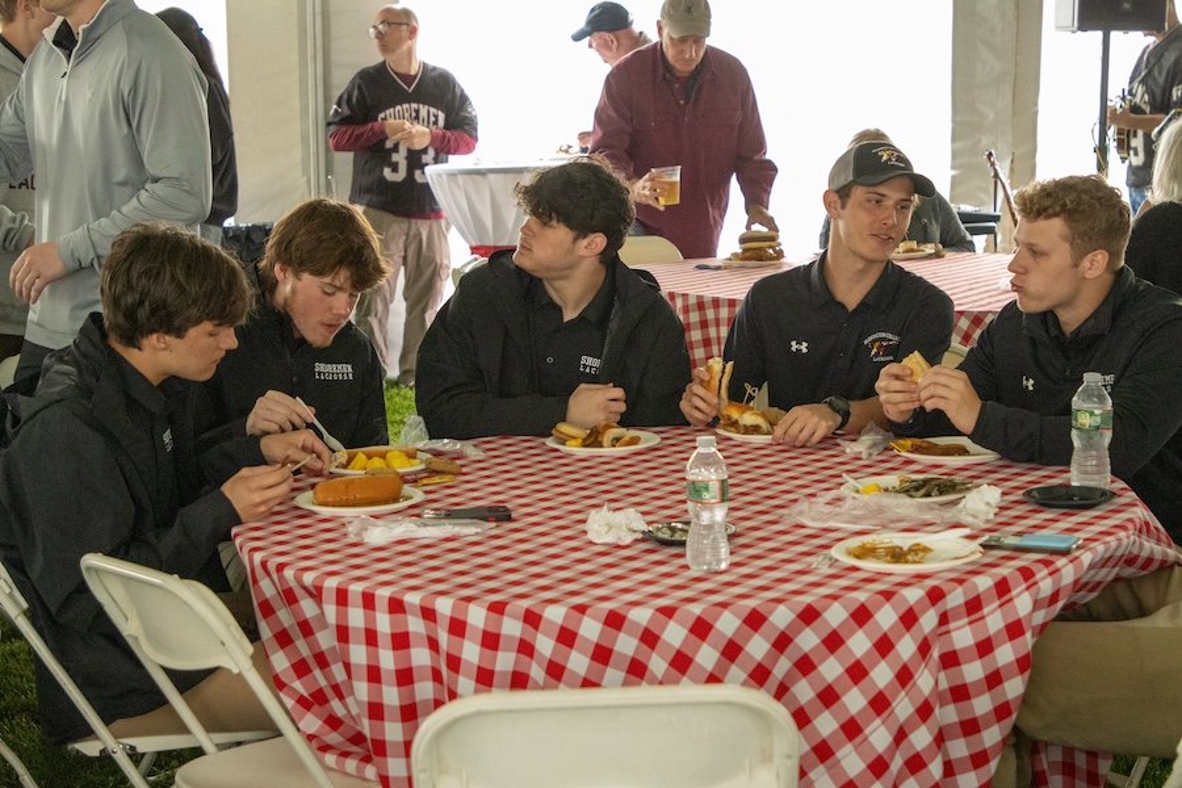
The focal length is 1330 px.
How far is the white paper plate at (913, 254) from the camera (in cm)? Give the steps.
Opposite edges: (891, 256), (935, 256)
Physical size: about 19.5 cm
Size in the image = 935 - 891 = 44 px
Distance = focal length * physical size / size in the image = 1330 * 19.5 / 44 = 589.4 cm
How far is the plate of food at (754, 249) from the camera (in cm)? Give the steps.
Opposite edges: (725, 260), (784, 256)
Physical size: about 25.6 cm
Size in the image = sqrt((784 - 725)^2 + (260 - 256)^2) = 59 px
Distance = focal length * physical size / size in the image = 1330 * 25.6 / 59 = 577.1 cm
